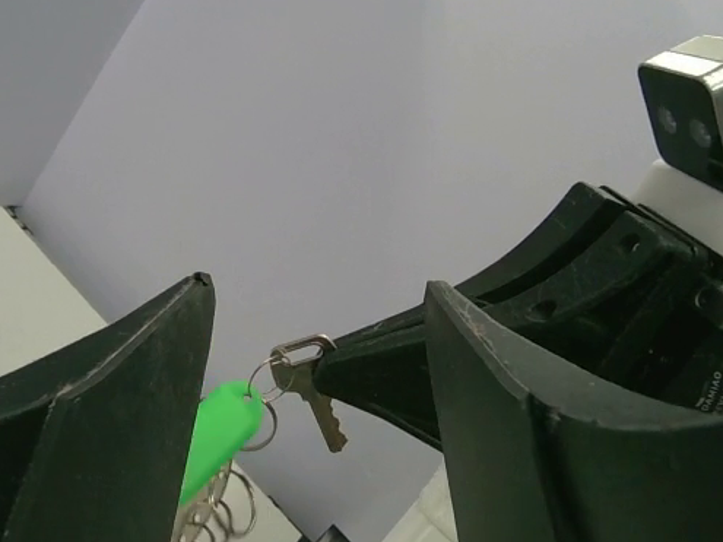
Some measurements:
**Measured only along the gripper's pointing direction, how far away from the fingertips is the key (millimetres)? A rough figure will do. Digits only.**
6

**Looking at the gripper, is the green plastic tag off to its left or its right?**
left

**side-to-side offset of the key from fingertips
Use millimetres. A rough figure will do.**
11 to the left

